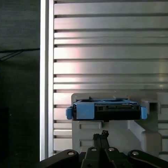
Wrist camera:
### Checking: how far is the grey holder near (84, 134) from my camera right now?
Depth: 347 mm.

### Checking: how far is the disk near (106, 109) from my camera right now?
Depth: 202 mm.

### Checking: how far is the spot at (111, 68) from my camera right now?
Depth: 357 mm.

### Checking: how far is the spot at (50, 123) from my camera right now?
Depth: 365 mm.

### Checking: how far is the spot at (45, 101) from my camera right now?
Depth: 367 mm.

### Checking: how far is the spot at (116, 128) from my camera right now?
Depth: 343 mm.

